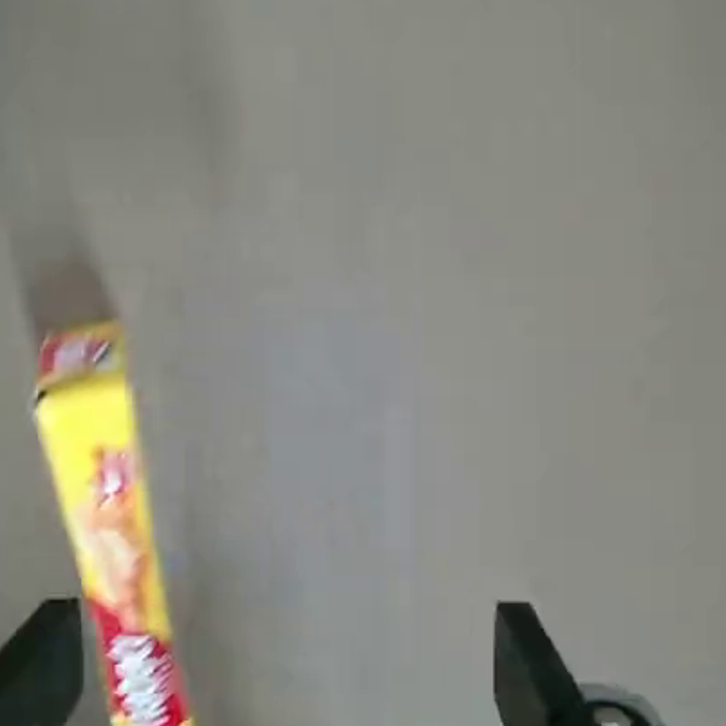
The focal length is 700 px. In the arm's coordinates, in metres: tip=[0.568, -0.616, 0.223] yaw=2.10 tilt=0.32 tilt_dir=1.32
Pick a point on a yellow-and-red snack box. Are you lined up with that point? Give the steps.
Yellow-and-red snack box: pixel (83, 398)
Where the gripper would land: (219, 337)
Gap right in the picture ≈ -0.058 m
Gap up in the picture ≈ 0.005 m, ignoring height (the point only appears below the landing spot because of the viewpoint)
Picture right, in the arm's axes = (cos(yaw), sin(yaw)) = (cos(2.10), sin(2.10)) = (-0.505, 0.863)
Picture up, in the arm's axes = (-sin(yaw), cos(yaw)) = (-0.863, -0.505)
Move = gap right × picture right + gap up × picture up = -0.058 × (-0.505, 0.863) + 0.005 × (-0.863, -0.505) = (0.025, -0.053) m
New position = tip + move = (0.568, -0.616) + (0.025, -0.053) = (0.593, -0.669) m
Length of the move = √(0.025² + (-0.053)²) = 0.059 m
Lined up (within 0.02 m)? 0.059 ≥ 0.02, so no
